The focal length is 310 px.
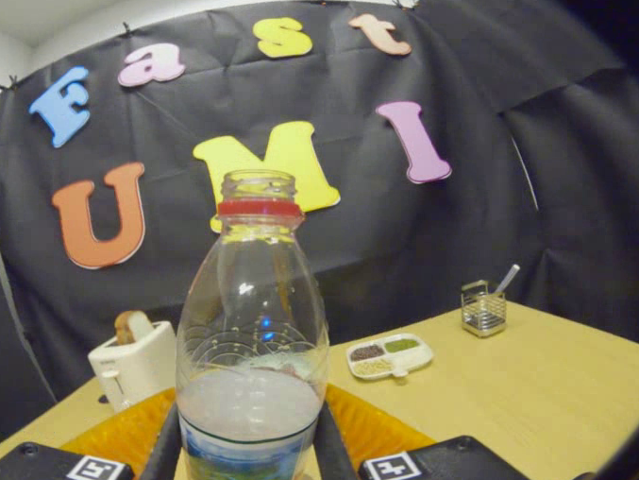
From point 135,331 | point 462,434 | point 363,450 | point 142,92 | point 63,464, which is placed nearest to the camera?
point 63,464

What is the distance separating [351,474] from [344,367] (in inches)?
20.73

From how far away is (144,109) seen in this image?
78.1 centimetres

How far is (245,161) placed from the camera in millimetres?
797

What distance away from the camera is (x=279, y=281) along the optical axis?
0.316 feet

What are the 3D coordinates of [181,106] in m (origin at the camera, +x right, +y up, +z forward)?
(-0.388, 0.486, 0.801)

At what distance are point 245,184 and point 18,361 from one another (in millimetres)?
1065

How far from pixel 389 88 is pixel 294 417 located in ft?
3.508

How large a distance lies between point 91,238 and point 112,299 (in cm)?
21.4

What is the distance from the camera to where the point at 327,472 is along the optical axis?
0.074 m

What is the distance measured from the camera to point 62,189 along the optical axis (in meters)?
0.702

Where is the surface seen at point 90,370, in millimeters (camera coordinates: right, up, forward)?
(-665, -446, 655)

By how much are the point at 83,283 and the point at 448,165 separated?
1155 millimetres

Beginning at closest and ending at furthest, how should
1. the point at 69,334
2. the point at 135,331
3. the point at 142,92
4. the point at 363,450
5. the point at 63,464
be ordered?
the point at 63,464
the point at 363,450
the point at 135,331
the point at 69,334
the point at 142,92

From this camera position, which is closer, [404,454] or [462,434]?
[404,454]

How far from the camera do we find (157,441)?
0.072 meters

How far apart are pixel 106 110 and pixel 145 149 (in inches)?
10.75

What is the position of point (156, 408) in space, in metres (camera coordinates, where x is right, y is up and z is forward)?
(-0.063, -0.079, 0.095)

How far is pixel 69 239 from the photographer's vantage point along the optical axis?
68.7 cm

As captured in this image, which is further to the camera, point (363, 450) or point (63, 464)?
point (363, 450)

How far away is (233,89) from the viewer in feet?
2.738

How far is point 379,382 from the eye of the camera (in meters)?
0.460

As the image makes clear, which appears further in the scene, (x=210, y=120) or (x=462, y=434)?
(x=210, y=120)
